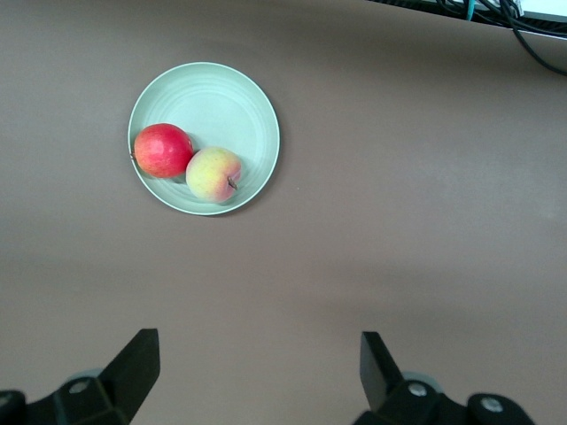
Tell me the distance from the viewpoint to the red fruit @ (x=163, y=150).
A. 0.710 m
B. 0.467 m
B. 0.467 m
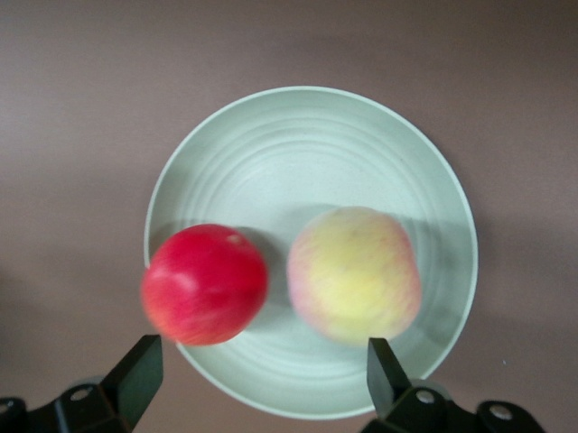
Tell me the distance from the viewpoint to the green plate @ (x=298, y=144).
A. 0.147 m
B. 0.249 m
B. 0.249 m
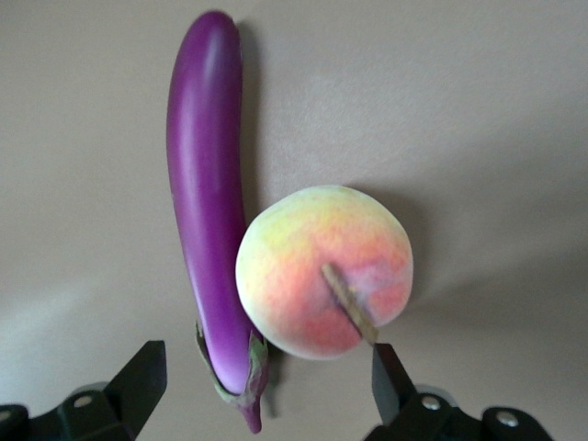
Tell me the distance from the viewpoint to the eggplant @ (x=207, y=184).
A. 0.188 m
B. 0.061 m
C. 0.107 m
A. 0.188 m
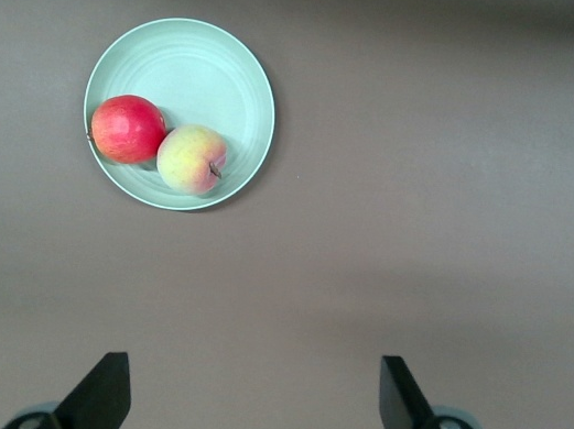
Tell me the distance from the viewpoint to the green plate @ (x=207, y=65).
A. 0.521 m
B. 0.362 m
A. 0.521 m
